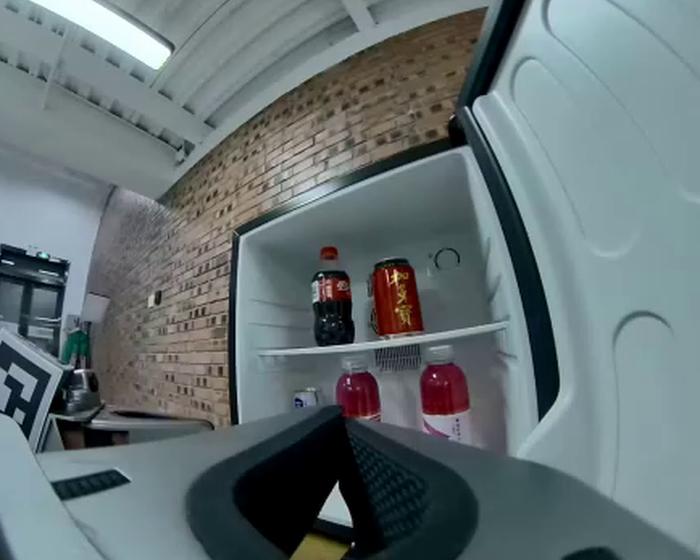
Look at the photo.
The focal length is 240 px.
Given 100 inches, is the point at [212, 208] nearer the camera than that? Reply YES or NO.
YES
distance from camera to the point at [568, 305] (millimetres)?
115 millimetres
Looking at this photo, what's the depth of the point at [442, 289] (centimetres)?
42.2 centimetres
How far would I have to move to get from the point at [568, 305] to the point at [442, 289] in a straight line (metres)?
0.310 metres
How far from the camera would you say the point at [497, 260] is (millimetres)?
223 millimetres
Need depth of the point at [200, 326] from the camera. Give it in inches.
46.1 inches
